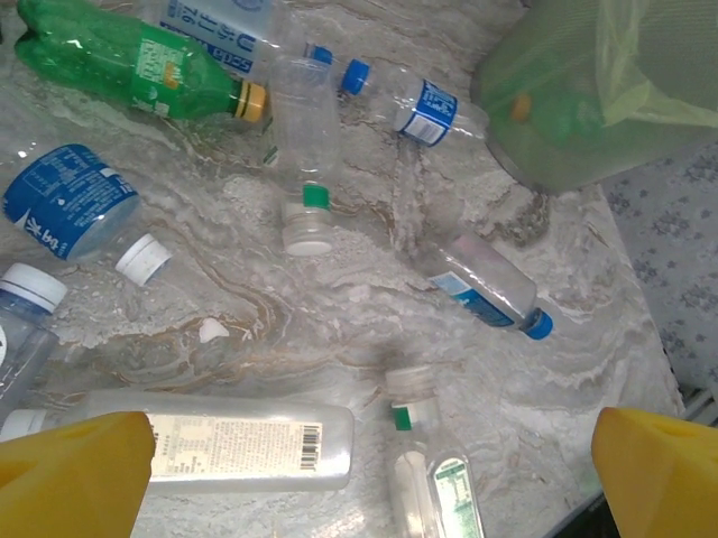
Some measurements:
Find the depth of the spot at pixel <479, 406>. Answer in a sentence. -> Measured from the camera, the spot at pixel <479, 406> is 439 mm away.
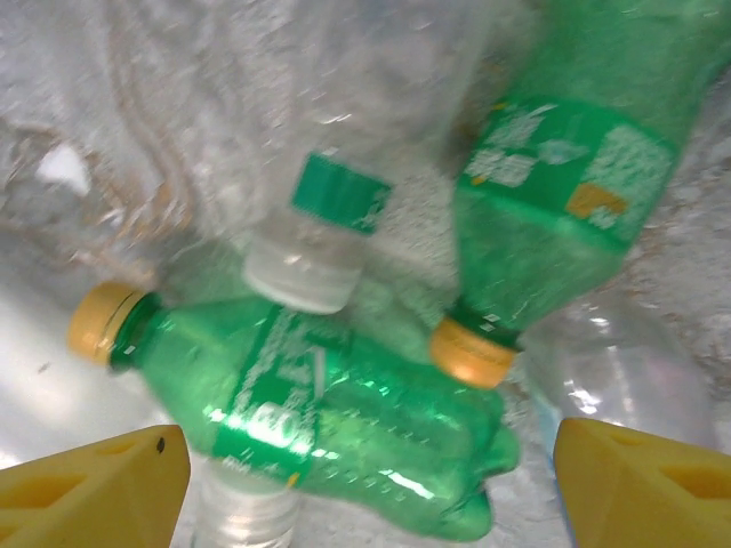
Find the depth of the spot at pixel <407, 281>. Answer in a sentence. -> Measured from the camera, the spot at pixel <407, 281> is 192 mm away.
